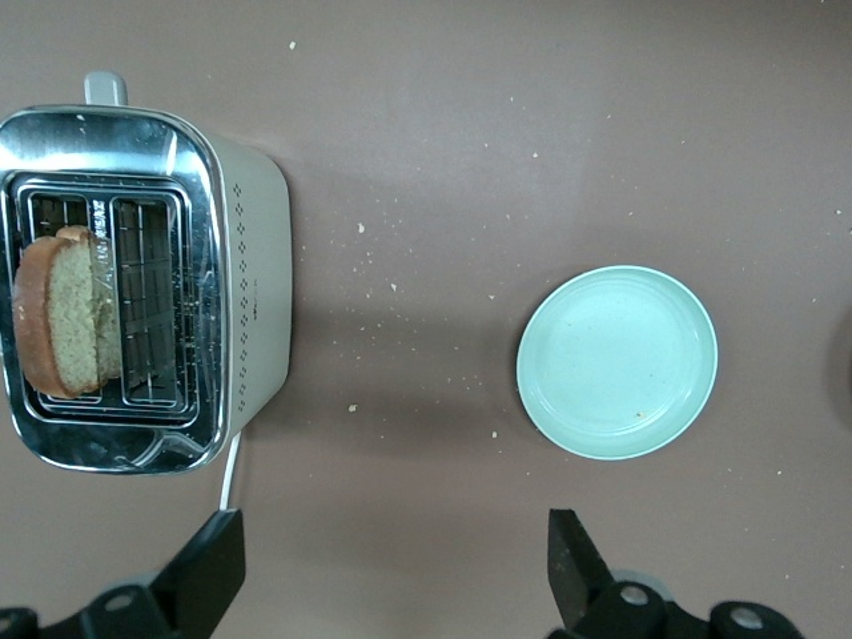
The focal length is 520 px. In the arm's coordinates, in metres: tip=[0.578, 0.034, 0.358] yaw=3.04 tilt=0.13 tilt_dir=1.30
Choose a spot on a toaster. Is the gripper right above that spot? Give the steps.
Toaster: pixel (184, 205)
Spot straight below the gripper: (427, 310)
Gap right in the picture ≈ -0.146 m
Gap up in the picture ≈ 0.105 m
Picture right, in the arm's axes = (cos(yaw), sin(yaw)) = (cos(3.04), sin(3.04)) = (-0.995, 0.101)
Picture up, in the arm's axes = (-sin(yaw), cos(yaw)) = (-0.101, -0.995)
Move = gap right × picture right + gap up × picture up = -0.146 × (-0.995, 0.101) + 0.105 × (-0.101, -0.995) = (0.135, -0.119) m
Target = tip + move = (0.578, 0.034) + (0.135, -0.119) = (0.713, -0.085) m
Distance to move = √(0.135² + (-0.119)²) = 0.180 m
Lined up (within 0.02 m)? 0.180 ≥ 0.02, so no
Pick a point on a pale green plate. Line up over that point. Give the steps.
Pale green plate: pixel (619, 349)
Spot straight below the gripper: (427, 310)
Gap right in the picture ≈ 0.194 m
Gap up in the picture ≈ -0.044 m
Picture right, in the arm's axes = (cos(yaw), sin(yaw)) = (cos(3.04), sin(3.04)) = (-0.995, 0.101)
Picture up, in the arm's axes = (-sin(yaw), cos(yaw)) = (-0.101, -0.995)
Move = gap right × picture right + gap up × picture up = 0.194 × (-0.995, 0.101) + (-0.044) × (-0.101, -0.995) = (-0.189, 0.063) m
Target = tip + move = (0.578, 0.034) + (-0.189, 0.063) = (0.389, 0.097) m
Distance to move = √((-0.189)² + 0.063²) = 0.199 m
Lined up to begin with (within 0.02 m)? 0.199 ≥ 0.02, so no
